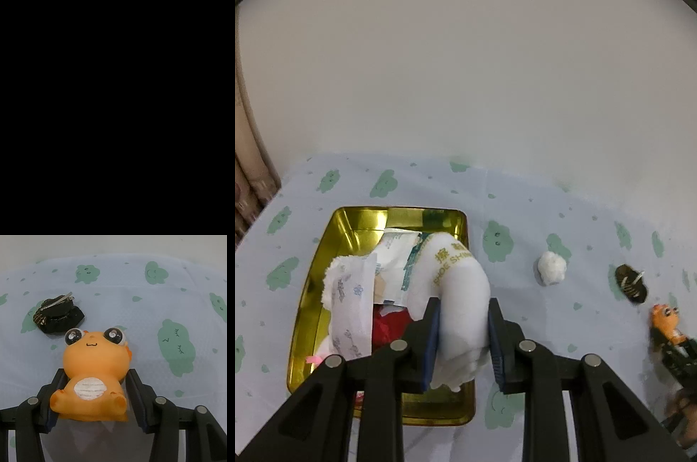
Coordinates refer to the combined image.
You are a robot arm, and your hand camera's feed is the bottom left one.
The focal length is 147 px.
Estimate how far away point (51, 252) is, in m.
0.299
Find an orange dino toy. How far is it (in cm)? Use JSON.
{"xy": [95, 364], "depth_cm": 8.9}
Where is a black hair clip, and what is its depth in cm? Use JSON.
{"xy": [59, 316], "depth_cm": 16.1}
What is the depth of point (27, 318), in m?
0.190
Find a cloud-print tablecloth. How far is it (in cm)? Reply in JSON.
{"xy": [145, 307], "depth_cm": 18.0}
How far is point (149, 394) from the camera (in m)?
0.079
